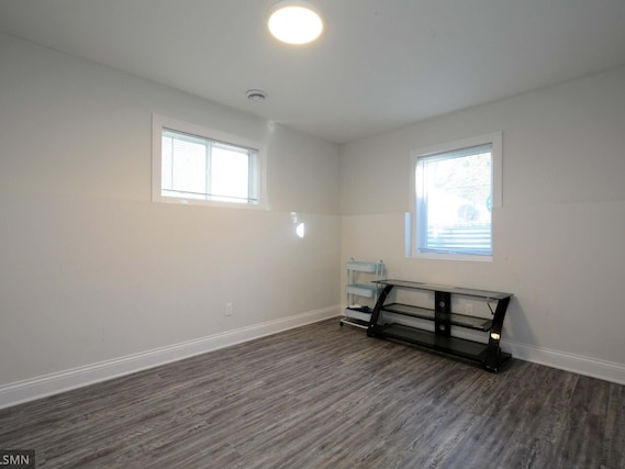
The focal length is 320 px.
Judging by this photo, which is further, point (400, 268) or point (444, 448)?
point (400, 268)

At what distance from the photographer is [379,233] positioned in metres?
4.25

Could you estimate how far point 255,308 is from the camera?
366 cm

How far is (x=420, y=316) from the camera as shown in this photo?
340 cm

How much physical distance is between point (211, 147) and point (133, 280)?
61.0 inches

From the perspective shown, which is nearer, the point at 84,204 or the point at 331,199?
the point at 84,204

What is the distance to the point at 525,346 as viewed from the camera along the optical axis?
3.01m

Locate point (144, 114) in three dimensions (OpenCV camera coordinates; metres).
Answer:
(-1.52, -1.08, 2.86)

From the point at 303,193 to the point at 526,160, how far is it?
252 centimetres

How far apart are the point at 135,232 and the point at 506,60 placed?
11.1ft

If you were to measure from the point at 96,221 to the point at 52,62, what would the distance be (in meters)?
1.24

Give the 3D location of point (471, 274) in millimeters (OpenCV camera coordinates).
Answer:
(1718, 426, 3383)

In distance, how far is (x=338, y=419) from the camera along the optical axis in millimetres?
2053

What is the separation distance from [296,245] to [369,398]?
219 cm

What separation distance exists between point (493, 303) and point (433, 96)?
2.19 meters

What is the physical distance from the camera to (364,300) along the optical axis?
4.45 meters

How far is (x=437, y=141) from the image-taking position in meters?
3.70

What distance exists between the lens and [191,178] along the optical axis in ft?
10.6

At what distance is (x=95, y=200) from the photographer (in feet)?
8.42

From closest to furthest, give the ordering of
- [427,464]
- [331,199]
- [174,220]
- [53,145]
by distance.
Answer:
1. [427,464]
2. [53,145]
3. [174,220]
4. [331,199]

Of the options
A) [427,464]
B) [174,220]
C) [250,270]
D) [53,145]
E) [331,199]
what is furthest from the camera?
[331,199]

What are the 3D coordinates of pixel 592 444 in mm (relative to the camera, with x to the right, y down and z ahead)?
(1613, 1207, 1799)

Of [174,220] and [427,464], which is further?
[174,220]
